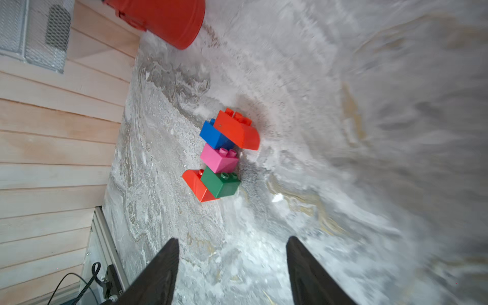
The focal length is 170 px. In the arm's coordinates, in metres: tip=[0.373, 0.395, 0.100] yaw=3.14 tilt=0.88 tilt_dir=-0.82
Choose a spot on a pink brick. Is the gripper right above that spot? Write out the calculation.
Pink brick: at (221, 159)
Spot straight below the gripper: (292, 219)
Error right in the picture ≈ -0.060 m
Error up in the picture ≈ 0.053 m
Picture right, in the arm's axes = (cos(yaw), sin(yaw)) = (cos(3.14), sin(3.14)) = (-1.000, 0.002)
Picture up, in the arm's axes = (-sin(yaw), cos(yaw)) = (-0.002, -1.000)
Move = error right · picture right + error up · picture up = -0.060 · (-1.000, 0.002) + 0.053 · (-0.002, -1.000) = (0.060, -0.053) m
New position = tip + move = (0.373, 0.395) + (0.060, -0.053) = (0.433, 0.342) m
Length of the move = √(0.060² + (-0.053)²) = 0.080 m
Lined up (within 0.02 m)? 0.080 ≥ 0.02, so no
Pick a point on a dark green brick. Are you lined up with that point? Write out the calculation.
Dark green brick: at (222, 183)
Spot straight below the gripper: (292, 219)
Error right in the picture ≈ -0.060 m
Error up in the picture ≈ 0.030 m
Picture right, in the arm's axes = (cos(yaw), sin(yaw)) = (cos(3.14), sin(3.14)) = (-1.000, 0.002)
Picture up, in the arm's axes = (-sin(yaw), cos(yaw)) = (-0.002, -1.000)
Move = error right · picture right + error up · picture up = -0.060 · (-1.000, 0.002) + 0.030 · (-0.002, -1.000) = (0.060, -0.030) m
New position = tip + move = (0.373, 0.395) + (0.060, -0.030) = (0.433, 0.365) m
Length of the move = √(0.060² + (-0.030)²) = 0.067 m
Lined up (within 0.02 m)? 0.067 ≥ 0.02, so no
